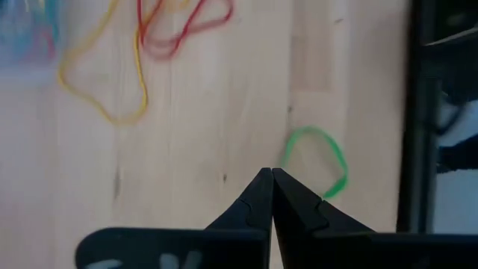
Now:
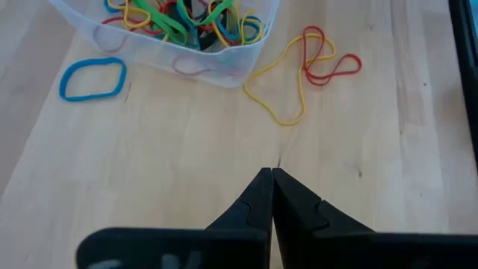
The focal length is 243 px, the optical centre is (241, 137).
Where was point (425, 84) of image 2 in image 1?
[339, 21]
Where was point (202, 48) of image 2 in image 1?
out of view
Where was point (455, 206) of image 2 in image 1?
[354, 200]
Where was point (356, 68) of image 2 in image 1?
[225, 13]
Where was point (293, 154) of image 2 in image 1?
[135, 161]
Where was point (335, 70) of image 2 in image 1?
[190, 23]
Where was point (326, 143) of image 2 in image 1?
[177, 141]
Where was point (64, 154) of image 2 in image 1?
out of view
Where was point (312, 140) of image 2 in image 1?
[159, 140]
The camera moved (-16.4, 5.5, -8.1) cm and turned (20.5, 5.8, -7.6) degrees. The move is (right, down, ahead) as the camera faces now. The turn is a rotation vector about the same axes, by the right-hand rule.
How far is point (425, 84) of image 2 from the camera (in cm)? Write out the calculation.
In image 1: (339, 21)
Lens distortion: small
With the camera's turn undone = (339, 21) rotated by (-20.5, -5.8, 7.6) degrees = (312, 128)
Disparity in x = 312 − 425 = -113 px
Pixels from centre = 312 − 241 = 71 px
Depth = (focal length × move right − pixels from centre × move ahead) / disparity = (243 × (-16.4) − 71 × (-8.1)) / (-113) = (-3985.2 − (-575.1)) / (-113) = -3410.1 / (-113) = 30.2 cm
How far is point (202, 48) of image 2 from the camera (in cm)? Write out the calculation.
In image 1: out of view, so can't triangulate
Depth ≈ 26.3 cm
